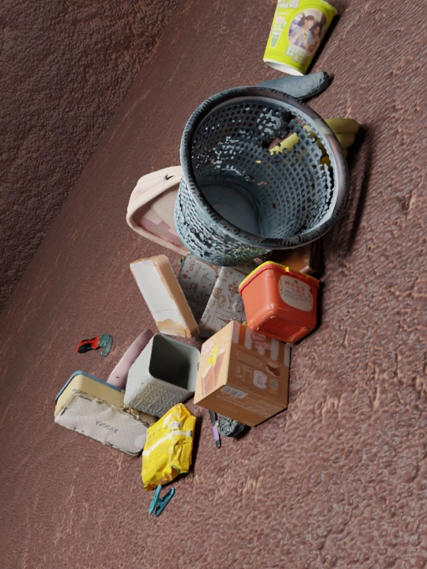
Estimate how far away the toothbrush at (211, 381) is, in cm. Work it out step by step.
Edge pixels: (211, 365), (216, 448)
Physical span across the line of sight ≈ 12.5 cm
Span in the image = sqrt((216 - 211)^2 + (448 - 365)^2) = 83 px
Focal length ≈ 730 px
Distance = focal length * physical span / span in the image = 730 * 12.5 / 83 = 109.9 cm
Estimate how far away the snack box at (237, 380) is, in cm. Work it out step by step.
Edge pixels: (243, 324), (244, 424)
Physical span across the line of sight ≈ 12.9 cm
Span in the image = sqrt((244 - 243)^2 + (424 - 324)^2) = 100 px
Distance = focal length * physical span / span in the image = 730 * 12.9 / 100 = 94.2 cm
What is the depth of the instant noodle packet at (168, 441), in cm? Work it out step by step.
Edge pixels: (173, 406), (165, 484)
Physical span across the line of sight ≈ 12.0 cm
Span in the image = sqrt((173 - 165)^2 + (484 - 406)^2) = 78 px
Distance = focal length * physical span / span in the image = 730 * 12.0 / 78 = 112.3 cm
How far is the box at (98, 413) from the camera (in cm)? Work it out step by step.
Edge pixels: (58, 392), (147, 430)
Physical span across the line of sight ≈ 16.5 cm
Span in the image = sqrt((147 - 58)^2 + (430 - 392)^2) = 97 px
Distance = focal length * physical span / span in the image = 730 * 16.5 / 97 = 124.2 cm
